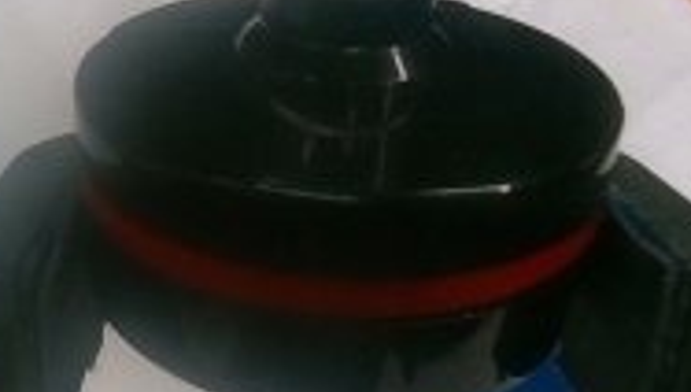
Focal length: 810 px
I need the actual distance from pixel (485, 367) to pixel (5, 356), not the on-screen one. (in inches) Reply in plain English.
Measured in 3D, the distance from pixel (485, 367) to pixel (5, 356) is 1.8 inches.

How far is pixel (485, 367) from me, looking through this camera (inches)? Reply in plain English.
Seen from the camera, pixel (485, 367) lies at a depth of 3.3 inches.

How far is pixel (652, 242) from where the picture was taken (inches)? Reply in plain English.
The depth of pixel (652, 242) is 3.2 inches.

